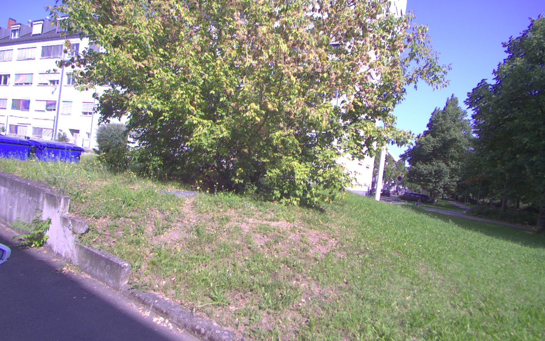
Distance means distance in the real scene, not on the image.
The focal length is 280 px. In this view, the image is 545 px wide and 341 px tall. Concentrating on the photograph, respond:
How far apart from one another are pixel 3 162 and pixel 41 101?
34.7 metres

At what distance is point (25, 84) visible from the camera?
34.1m

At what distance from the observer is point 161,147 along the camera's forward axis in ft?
22.9

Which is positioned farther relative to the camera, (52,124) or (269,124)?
(52,124)

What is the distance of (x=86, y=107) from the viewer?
29.4m

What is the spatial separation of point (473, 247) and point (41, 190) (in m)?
8.08

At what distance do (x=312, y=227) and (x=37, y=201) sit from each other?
14.4 feet

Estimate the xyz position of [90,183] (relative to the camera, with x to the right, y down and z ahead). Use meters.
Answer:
(-3.32, 0.09, 5.09)

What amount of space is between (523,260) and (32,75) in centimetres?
4569

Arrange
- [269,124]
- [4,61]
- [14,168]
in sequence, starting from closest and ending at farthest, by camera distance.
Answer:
[269,124] < [14,168] < [4,61]

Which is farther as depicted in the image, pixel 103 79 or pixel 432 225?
pixel 432 225

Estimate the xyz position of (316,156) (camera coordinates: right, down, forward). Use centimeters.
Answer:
(115, -56, 758)

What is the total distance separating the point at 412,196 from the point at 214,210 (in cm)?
4787

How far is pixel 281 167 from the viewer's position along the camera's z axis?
6.13 metres

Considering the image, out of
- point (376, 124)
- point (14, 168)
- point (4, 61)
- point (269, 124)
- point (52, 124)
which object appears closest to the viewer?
point (269, 124)

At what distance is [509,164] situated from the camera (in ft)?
51.3

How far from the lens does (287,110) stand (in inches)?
220

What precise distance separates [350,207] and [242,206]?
3707mm

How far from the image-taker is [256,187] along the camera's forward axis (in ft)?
24.5

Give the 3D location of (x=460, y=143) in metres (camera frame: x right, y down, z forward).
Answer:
(21.09, -3.80, 31.61)

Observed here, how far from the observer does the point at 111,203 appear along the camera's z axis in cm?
441

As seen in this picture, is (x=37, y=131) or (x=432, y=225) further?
(x=37, y=131)

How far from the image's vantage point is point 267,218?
517 cm
